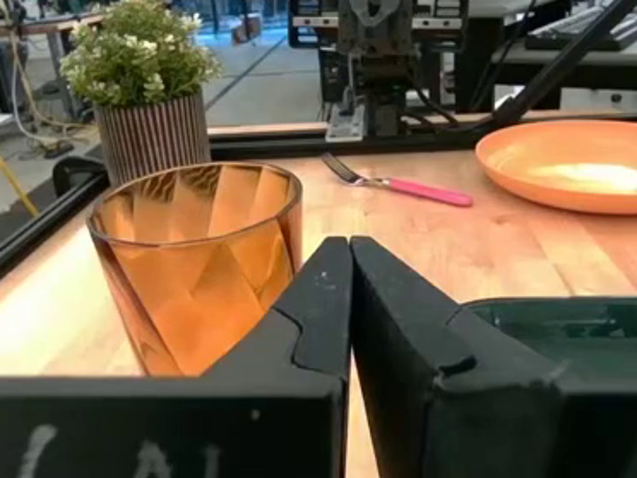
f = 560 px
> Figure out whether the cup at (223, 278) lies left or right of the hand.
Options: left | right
left
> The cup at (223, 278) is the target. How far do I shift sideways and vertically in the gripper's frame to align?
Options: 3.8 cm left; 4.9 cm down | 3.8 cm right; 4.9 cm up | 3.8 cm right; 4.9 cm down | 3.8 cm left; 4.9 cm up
3.8 cm left; 4.9 cm down
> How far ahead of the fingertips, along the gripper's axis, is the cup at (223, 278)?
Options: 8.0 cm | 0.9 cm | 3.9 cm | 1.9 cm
8.0 cm
